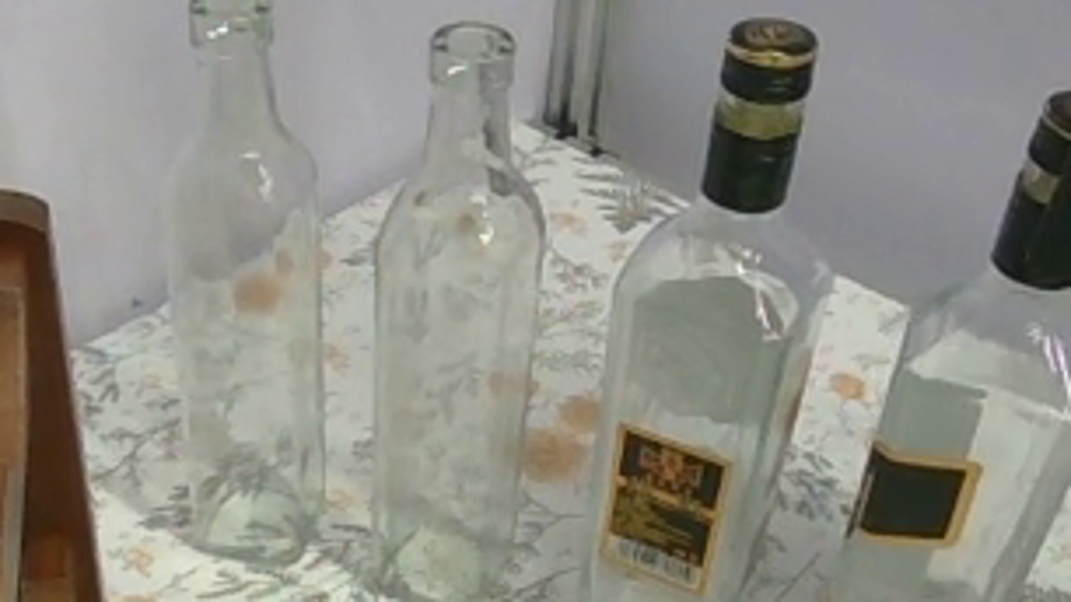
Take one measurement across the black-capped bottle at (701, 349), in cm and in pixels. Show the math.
Actual size ≈ 7.2 cm
Edge pixels: (610, 325), (807, 377)
Size in the image = √((807 - 610)² + (377 - 325)²) = 204 px
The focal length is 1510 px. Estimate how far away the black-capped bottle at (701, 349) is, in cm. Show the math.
Depth = focal length · actual size / size in the image = 1510 · 7.2 / 204 = 53.3 cm
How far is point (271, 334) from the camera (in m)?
0.619
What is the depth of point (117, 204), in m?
0.795
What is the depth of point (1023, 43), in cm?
79.9
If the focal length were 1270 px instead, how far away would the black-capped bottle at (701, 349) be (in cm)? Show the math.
Depth = focal length · actual size / size in the image = 1270 · 7.2 / 204 = 44.8 cm
